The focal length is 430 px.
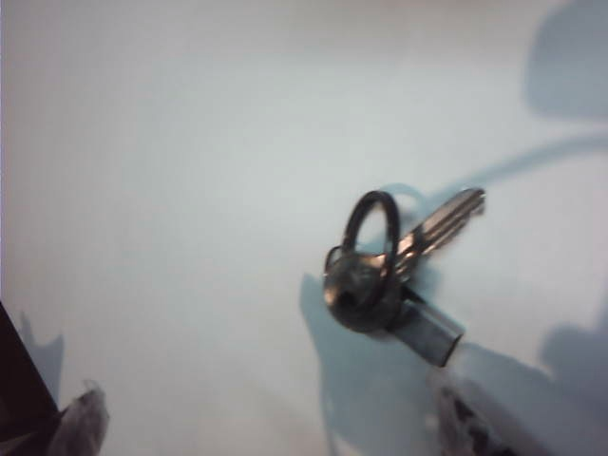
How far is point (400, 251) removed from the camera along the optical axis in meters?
0.123

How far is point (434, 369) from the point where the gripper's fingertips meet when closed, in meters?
0.054

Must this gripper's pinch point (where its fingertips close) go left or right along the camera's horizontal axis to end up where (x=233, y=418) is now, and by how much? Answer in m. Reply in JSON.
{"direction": "left", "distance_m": 0.026}

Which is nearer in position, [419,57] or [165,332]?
[419,57]

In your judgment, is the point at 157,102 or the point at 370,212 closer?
the point at 370,212

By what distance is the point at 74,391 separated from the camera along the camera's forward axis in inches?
13.79

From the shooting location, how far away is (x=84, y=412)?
0.274 ft

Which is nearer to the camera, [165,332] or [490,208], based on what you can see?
[490,208]

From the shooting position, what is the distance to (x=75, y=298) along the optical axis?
34.2cm

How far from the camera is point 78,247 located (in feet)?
1.092

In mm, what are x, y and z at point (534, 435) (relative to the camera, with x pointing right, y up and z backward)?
(55, -52, -107)

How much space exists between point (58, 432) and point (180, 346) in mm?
154

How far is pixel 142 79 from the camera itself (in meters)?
0.249

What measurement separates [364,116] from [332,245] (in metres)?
0.045

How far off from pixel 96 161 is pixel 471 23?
268 mm

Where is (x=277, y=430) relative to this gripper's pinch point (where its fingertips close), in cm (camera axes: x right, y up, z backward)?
(-0.4, -4.5, -7.9)

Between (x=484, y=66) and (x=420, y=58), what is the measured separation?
0.020 meters

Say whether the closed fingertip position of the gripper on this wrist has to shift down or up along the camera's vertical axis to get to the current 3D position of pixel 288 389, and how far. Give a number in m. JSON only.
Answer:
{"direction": "down", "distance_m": 0.027}

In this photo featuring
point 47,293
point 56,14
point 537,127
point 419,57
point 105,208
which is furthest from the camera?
point 47,293

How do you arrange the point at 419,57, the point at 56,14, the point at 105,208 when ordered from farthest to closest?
the point at 56,14
the point at 105,208
the point at 419,57

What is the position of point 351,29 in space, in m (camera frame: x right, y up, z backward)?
(0.014, 0.065, -0.143)

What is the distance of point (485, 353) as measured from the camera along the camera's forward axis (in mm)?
115

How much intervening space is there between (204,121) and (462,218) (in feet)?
0.448

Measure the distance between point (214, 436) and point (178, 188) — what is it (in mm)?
124

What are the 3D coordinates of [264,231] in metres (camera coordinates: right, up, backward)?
(-0.018, -0.002, -0.177)

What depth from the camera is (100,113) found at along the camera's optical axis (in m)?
0.296

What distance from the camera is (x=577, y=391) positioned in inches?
3.93
